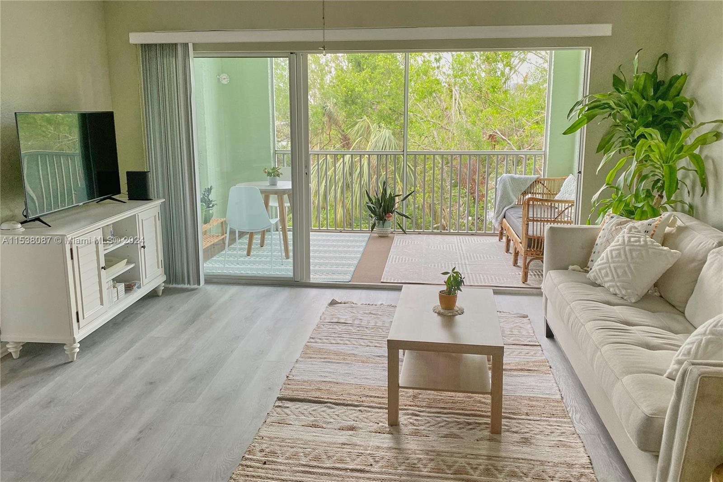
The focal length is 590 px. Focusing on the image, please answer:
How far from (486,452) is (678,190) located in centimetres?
248

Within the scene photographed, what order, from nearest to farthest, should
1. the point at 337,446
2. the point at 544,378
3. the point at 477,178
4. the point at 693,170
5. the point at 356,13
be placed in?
the point at 337,446
the point at 544,378
the point at 693,170
the point at 356,13
the point at 477,178

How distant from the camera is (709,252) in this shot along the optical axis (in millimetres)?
2828

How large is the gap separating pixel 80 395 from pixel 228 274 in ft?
6.72

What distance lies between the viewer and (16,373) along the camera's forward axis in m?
3.20

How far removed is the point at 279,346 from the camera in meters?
3.54

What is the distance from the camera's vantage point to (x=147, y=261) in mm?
4297

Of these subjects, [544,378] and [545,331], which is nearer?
[544,378]

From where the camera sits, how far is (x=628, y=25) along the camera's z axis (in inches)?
162

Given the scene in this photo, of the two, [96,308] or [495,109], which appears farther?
[495,109]

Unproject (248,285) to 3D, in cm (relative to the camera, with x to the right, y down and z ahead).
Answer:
(-93, 36, 486)

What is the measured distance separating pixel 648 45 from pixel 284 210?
2.92 metres

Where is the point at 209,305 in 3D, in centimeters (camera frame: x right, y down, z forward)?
(-112, 47, 433)

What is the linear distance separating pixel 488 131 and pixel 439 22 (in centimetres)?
303

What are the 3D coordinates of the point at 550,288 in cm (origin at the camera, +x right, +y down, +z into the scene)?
(111, 28, 347)

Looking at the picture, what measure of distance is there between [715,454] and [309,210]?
3.44 meters

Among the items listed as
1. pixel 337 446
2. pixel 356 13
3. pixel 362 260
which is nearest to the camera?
pixel 337 446

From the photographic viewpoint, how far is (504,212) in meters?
5.95

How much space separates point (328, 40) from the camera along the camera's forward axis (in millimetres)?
4344

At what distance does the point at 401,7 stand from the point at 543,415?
2977mm

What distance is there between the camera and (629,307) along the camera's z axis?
292cm

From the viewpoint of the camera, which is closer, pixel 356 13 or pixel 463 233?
pixel 356 13

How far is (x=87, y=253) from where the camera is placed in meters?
3.48
